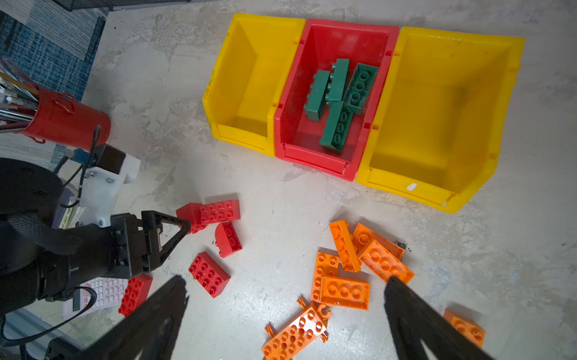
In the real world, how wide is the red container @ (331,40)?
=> 0.118 m
